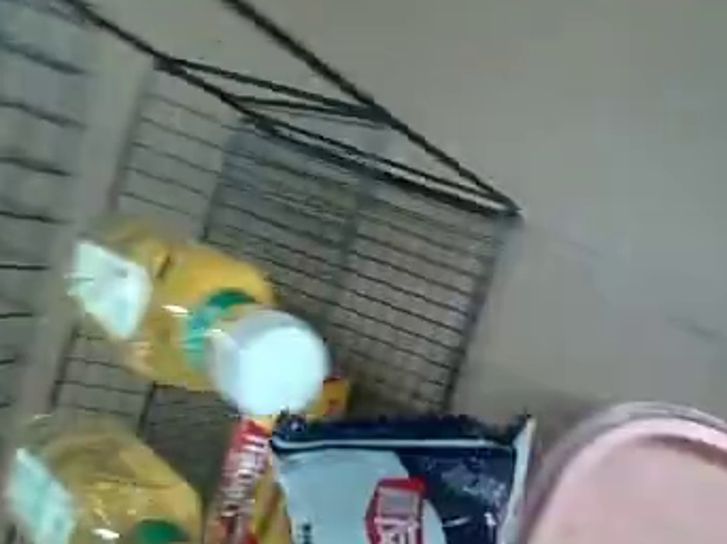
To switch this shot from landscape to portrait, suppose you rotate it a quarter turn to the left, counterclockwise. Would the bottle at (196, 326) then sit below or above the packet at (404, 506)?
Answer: Below
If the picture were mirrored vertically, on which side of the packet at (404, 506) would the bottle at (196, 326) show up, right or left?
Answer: Left
